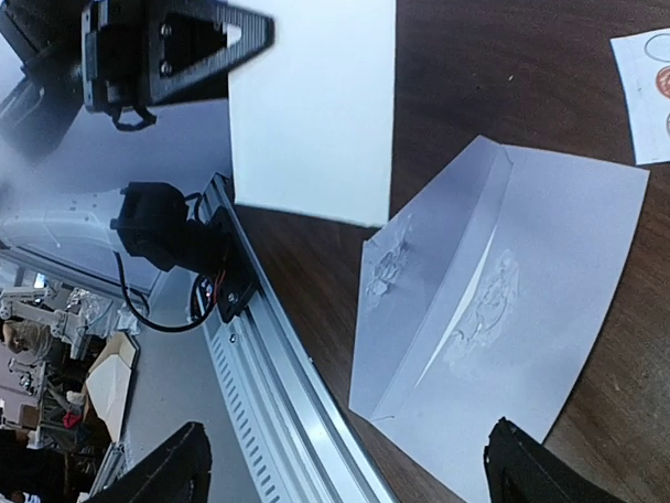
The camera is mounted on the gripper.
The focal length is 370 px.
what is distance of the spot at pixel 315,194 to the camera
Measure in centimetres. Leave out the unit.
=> 16.9
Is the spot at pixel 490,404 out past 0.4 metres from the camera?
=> No
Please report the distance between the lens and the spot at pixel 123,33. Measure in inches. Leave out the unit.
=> 6.2
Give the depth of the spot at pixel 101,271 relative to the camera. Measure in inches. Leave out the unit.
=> 24.2
